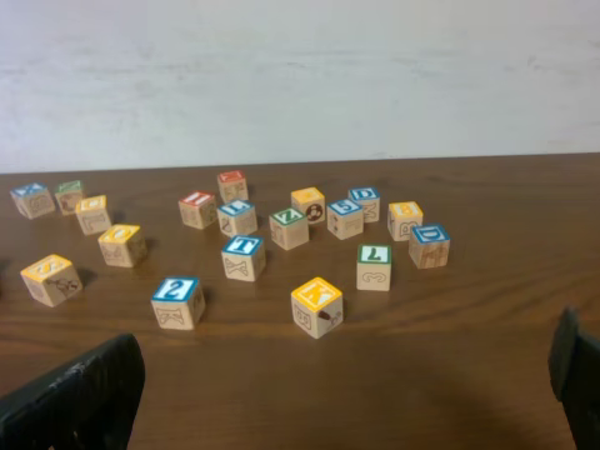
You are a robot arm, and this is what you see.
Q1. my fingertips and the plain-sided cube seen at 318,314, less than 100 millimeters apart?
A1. No

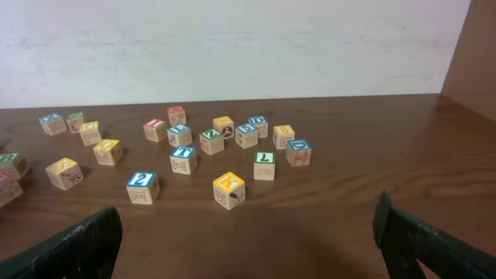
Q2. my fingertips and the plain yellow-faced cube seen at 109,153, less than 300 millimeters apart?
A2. No

